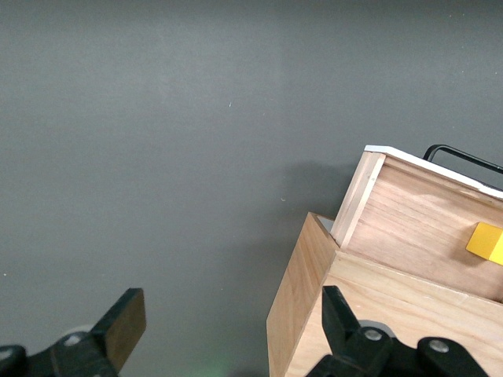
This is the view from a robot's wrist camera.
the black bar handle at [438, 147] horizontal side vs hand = right
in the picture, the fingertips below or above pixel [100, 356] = above
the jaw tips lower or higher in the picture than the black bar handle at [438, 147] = lower
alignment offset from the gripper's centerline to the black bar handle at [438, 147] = right: 27.0 centimetres, up: 10.2 centimetres
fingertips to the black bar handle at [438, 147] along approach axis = 27.0 centimetres
